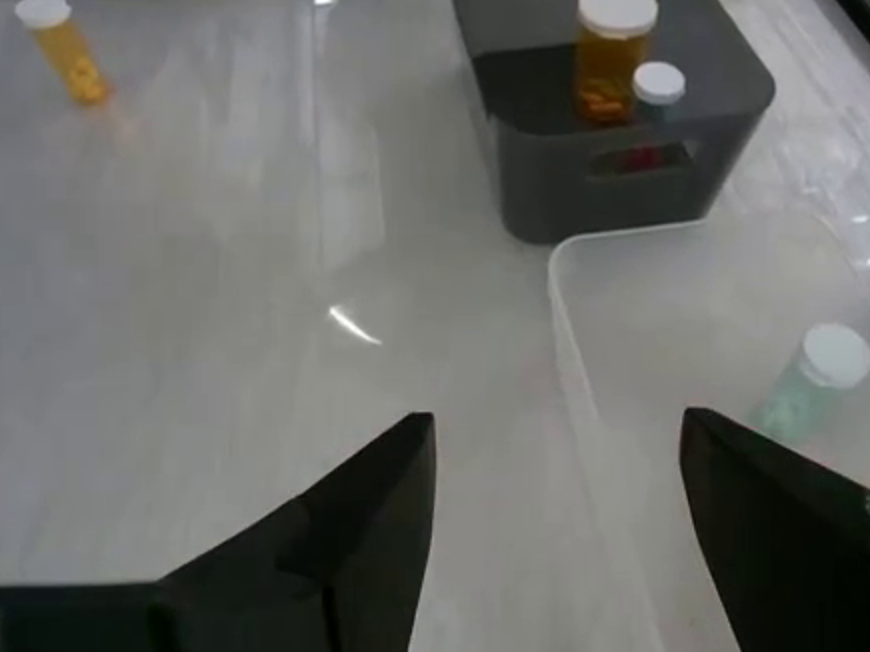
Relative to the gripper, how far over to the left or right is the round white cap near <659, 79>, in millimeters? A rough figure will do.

65 to the right

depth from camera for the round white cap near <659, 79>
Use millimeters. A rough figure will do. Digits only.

334

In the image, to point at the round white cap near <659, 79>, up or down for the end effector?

up

